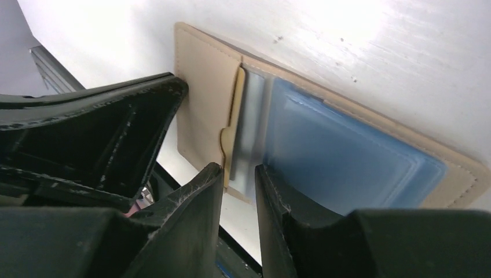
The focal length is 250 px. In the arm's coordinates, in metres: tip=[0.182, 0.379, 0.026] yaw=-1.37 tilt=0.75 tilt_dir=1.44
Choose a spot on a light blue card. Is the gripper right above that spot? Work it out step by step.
Light blue card: at (341, 156)
Going straight down, the gripper lands at: (251, 159)
Offset right in the image ≈ 0.051 m
Offset up in the image ≈ 0.031 m
Image right, in the arm's axes = (cos(yaw), sin(yaw)) = (cos(-1.37), sin(-1.37)) = (0.199, -0.980)
Image up, in the arm's axes = (-sin(yaw), cos(yaw)) = (0.980, 0.199)
Move = offset right × image right + offset up × image up = 0.051 × (0.199, -0.980) + 0.031 × (0.980, 0.199) = (0.041, -0.044) m
Target = tip + move = (0.182, 0.379) + (0.041, -0.044) = (0.223, 0.335) m
Distance to move = √(0.041² + (-0.044)²) = 0.060 m
Lined up (within 0.02 m)? 0.060 ≥ 0.02, so no
